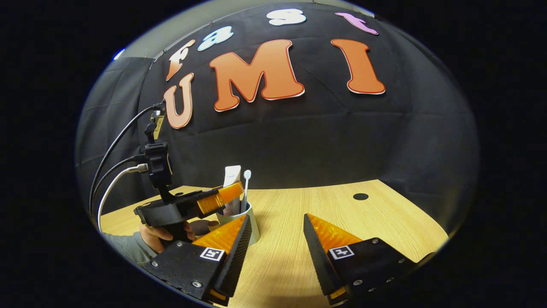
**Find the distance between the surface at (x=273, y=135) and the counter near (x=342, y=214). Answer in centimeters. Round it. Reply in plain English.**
The distance separating the surface at (x=273, y=135) and the counter near (x=342, y=214) is roughly 37 cm.

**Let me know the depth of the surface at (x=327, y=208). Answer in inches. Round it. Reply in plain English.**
The surface at (x=327, y=208) sits 14 in from the camera.

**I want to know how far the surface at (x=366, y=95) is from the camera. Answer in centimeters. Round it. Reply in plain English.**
The surface at (x=366, y=95) sits 34 cm from the camera.

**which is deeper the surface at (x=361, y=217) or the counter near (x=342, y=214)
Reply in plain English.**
Of the pair the surface at (x=361, y=217) and the counter near (x=342, y=214), the one farther out is the counter near (x=342, y=214).

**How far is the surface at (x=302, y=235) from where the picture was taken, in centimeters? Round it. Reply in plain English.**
The camera is separated from the surface at (x=302, y=235) by 25 cm.

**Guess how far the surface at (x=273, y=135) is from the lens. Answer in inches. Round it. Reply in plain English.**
The distance from the camera to the surface at (x=273, y=135) is 19 in.

